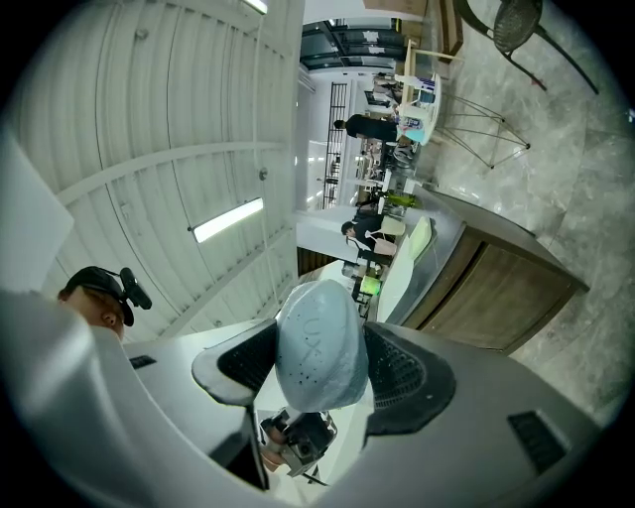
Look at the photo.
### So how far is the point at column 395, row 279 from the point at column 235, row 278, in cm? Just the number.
247

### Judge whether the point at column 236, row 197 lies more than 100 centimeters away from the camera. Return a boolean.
True

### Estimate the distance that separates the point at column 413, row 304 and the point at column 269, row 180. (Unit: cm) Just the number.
299

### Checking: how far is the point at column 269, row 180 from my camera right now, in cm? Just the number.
265

